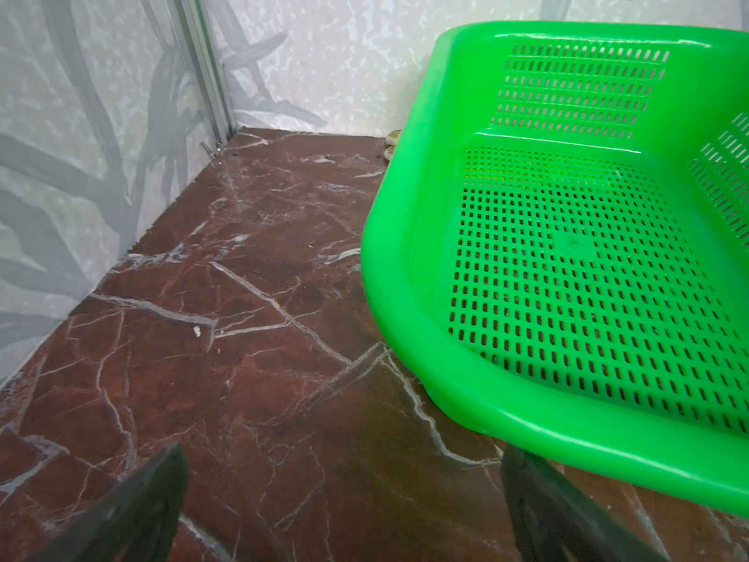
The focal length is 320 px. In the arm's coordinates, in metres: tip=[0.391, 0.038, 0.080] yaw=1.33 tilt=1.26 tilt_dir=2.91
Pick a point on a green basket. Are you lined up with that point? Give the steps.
Green basket: pixel (580, 242)
Where the gripper would land if lowered vertically: (347, 512)
Offset right in the picture ≈ 0.181 m
Offset up in the picture ≈ 0.159 m
Picture right, in the arm's axes = (cos(yaw), sin(yaw)) = (cos(1.33), sin(1.33)) = (0.238, 0.971)
Picture up, in the arm's axes = (-sin(yaw), cos(yaw)) = (-0.971, 0.238)
Move = offset right × picture right + offset up × picture up = 0.181 × (0.238, 0.971) + 0.159 × (-0.971, 0.238) = (-0.111, 0.214) m
New position = tip + move = (0.391, 0.038) + (-0.111, 0.214) = (0.280, 0.252) m
Length of the move = √((-0.111)² + 0.214²) = 0.241 m
Lined up (within 0.02 m)? 0.241 ≥ 0.02, so no
